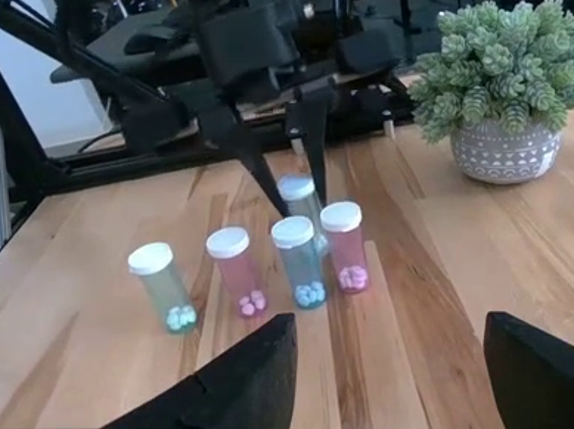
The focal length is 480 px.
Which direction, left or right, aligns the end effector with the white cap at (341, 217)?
Left
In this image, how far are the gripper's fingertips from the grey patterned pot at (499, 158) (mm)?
317mm
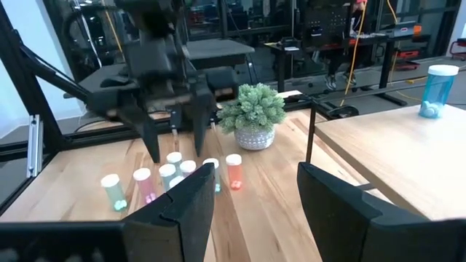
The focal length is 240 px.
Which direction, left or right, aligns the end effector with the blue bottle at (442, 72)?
Right
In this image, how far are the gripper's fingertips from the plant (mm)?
373mm
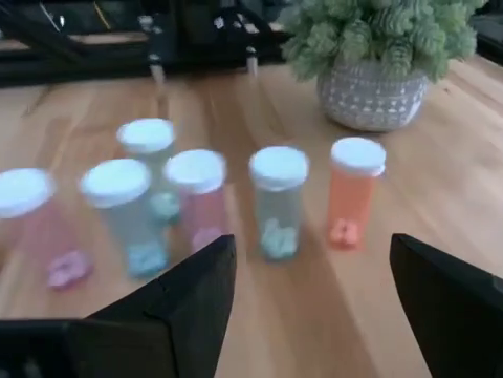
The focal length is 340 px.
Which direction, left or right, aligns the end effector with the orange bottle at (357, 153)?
Right
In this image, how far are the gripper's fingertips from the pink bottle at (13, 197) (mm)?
129mm
